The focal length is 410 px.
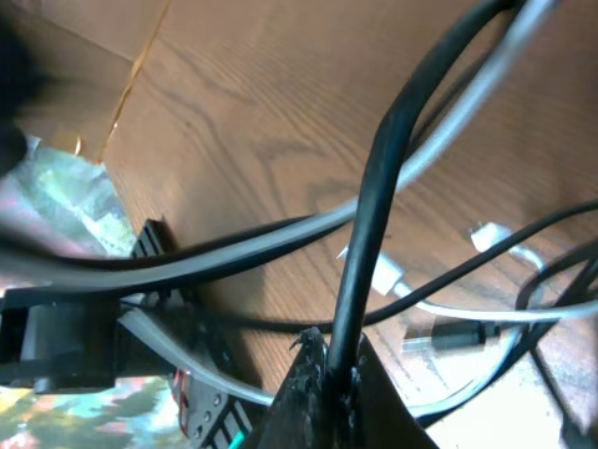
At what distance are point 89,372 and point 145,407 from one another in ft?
3.693

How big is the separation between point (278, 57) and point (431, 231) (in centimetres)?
28.3

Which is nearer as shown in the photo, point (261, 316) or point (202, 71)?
point (261, 316)

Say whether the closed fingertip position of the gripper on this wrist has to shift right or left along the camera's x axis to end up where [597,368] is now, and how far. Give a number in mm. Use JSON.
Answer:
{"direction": "right", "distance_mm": 136}

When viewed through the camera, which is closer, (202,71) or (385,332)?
(385,332)

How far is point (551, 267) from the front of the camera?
0.676 feet

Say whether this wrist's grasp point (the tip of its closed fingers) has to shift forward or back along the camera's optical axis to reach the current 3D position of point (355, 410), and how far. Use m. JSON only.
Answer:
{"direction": "back", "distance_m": 0.033}

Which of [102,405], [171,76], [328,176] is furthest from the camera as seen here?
[102,405]

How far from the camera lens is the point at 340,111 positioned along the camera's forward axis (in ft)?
1.155

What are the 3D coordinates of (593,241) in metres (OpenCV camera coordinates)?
(0.150, 0.009, 0.194)

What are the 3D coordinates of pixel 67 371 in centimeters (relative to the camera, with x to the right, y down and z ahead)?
(-16.7, 10.7, 30.6)

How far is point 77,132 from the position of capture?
2.615ft

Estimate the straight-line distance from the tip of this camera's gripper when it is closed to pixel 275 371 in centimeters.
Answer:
26.5

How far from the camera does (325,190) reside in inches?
13.60

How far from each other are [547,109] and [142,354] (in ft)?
1.211

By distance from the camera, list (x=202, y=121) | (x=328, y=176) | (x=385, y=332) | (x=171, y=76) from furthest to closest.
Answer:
1. (x=171, y=76)
2. (x=202, y=121)
3. (x=328, y=176)
4. (x=385, y=332)

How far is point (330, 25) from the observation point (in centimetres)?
38.9

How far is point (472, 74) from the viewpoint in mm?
263

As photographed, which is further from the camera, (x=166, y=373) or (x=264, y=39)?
(x=264, y=39)

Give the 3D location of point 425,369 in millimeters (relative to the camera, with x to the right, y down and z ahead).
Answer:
(79, 90, 246)

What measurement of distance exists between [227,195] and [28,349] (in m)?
0.229

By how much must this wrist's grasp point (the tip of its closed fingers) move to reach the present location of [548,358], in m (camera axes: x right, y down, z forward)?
(0.122, 0.035, 0.104)

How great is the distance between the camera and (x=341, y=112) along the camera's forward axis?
1.153ft

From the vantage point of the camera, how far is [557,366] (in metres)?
0.195

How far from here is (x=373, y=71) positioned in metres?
0.334

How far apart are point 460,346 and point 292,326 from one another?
0.147 m

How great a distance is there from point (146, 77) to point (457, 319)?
0.705 metres
